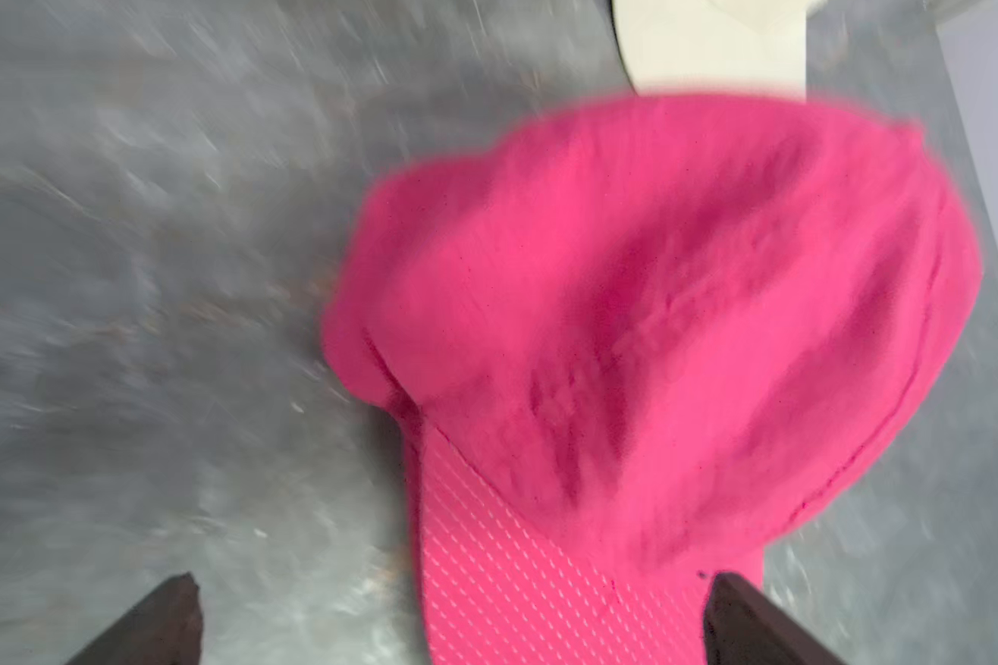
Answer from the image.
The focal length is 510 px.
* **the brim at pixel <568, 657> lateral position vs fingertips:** 4.7 centimetres to the right
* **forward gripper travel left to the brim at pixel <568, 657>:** 5.2 centimetres
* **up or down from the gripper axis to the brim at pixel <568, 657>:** down
